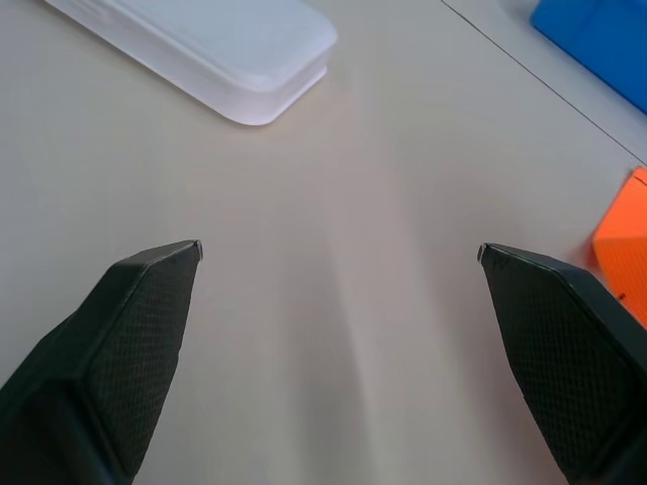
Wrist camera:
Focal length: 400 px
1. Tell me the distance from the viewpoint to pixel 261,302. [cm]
14.4 cm
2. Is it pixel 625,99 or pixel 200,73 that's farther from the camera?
pixel 625,99
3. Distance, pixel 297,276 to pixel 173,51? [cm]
10.2 cm
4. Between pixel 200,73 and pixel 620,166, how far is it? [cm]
30.0 cm
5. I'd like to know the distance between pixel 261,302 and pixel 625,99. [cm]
39.5 cm
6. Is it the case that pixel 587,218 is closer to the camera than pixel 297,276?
no
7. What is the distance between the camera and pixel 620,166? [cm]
29.0 cm
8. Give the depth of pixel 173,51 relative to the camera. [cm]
15.8 cm
